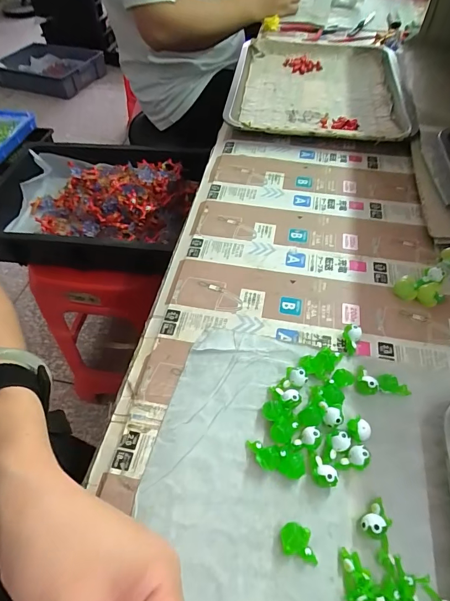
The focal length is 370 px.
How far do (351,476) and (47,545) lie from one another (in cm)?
19.6

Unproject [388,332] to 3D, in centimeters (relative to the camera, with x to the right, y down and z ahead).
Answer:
(14.5, 2.9, 32.9)

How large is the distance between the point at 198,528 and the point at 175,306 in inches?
7.15

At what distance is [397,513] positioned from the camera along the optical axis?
24.6 cm

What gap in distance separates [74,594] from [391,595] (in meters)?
0.178

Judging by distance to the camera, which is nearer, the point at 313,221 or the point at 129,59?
the point at 313,221

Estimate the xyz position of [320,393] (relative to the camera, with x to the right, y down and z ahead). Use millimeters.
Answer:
(74, 71, 285)

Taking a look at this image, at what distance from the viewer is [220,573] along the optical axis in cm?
22.9

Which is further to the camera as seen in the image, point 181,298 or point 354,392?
point 181,298

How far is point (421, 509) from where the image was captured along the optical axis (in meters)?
0.247

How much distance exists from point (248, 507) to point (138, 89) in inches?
41.83

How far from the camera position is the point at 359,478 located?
25.9cm

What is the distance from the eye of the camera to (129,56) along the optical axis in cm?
98.2

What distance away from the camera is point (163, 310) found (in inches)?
13.87

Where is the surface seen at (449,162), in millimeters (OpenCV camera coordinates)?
(261, -161, 433)

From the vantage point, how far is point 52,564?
0.144 metres

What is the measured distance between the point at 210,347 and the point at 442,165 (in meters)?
0.355

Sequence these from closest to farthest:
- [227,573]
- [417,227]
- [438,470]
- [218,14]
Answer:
[227,573], [438,470], [417,227], [218,14]

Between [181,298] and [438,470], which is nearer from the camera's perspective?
[438,470]

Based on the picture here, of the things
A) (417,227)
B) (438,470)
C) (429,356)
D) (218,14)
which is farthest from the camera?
(218,14)

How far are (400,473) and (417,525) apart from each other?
0.031 metres

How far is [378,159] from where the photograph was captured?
485 millimetres

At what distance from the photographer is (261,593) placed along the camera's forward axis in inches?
8.76
